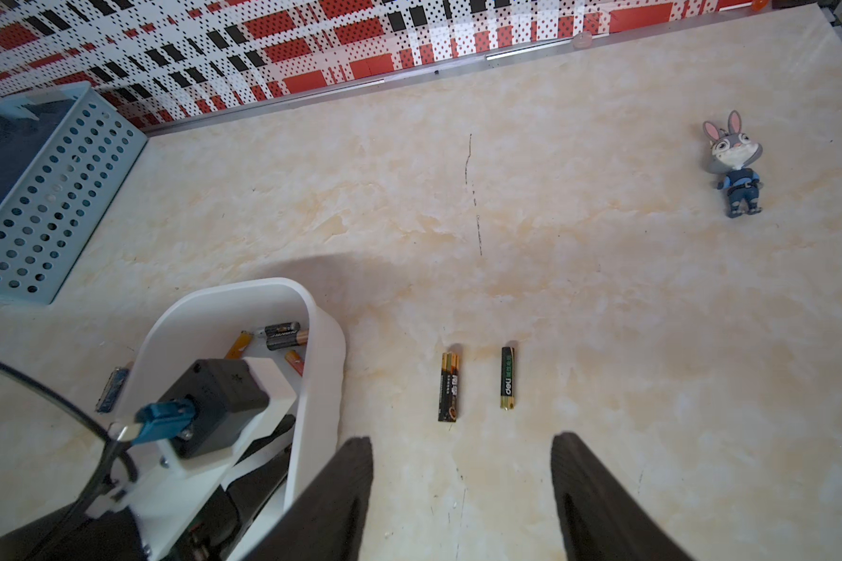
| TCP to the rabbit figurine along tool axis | 8.3 inches. |
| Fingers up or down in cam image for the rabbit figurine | Up. |
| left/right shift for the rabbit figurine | Right 8.8 inches. |
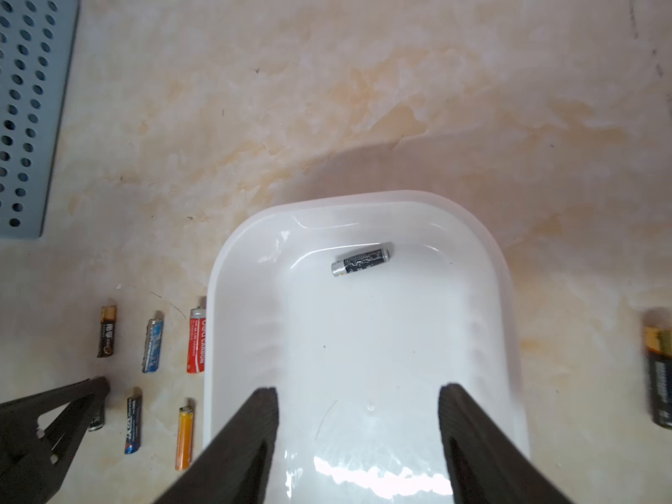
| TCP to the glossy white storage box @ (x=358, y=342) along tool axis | 3.6 inches. |
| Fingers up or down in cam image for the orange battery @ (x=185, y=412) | Down. |
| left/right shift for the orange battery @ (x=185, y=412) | Left 5.5 inches. |
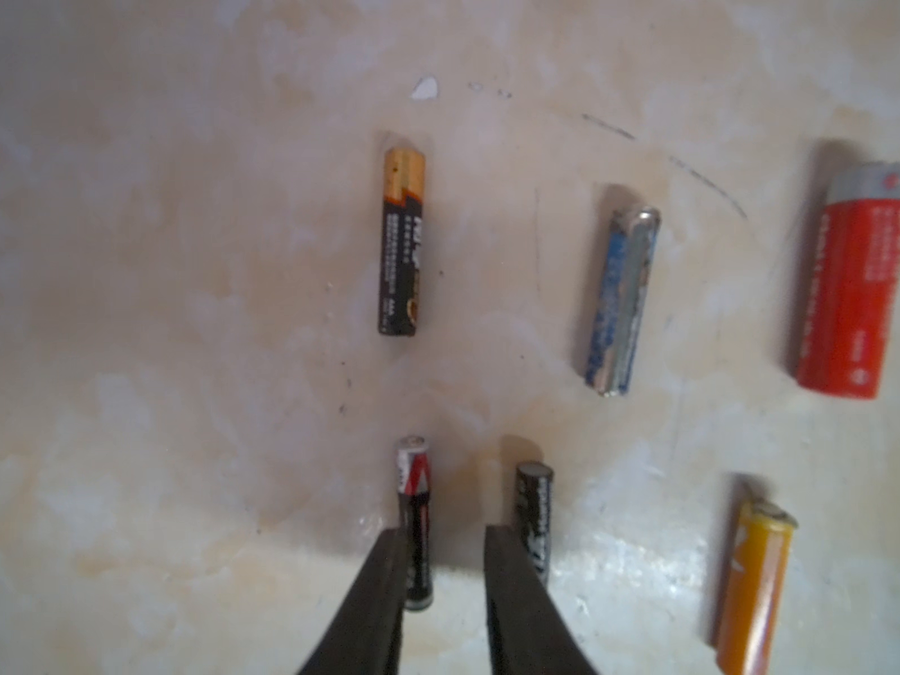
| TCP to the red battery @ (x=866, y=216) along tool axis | 0.9 inches. |
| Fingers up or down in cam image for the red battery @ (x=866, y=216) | Up. |
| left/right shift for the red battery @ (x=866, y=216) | Right 3.7 inches. |
